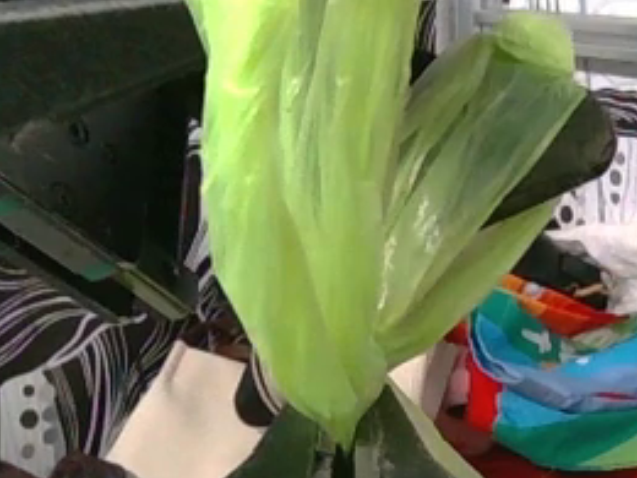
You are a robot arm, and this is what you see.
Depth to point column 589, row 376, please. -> approximately 689 mm
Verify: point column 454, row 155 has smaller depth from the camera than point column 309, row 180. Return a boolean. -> false
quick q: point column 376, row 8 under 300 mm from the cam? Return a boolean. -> true
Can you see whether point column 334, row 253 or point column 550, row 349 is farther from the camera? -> point column 550, row 349
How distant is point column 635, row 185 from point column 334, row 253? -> approximately 711 mm
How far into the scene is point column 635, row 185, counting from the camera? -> approximately 773 mm
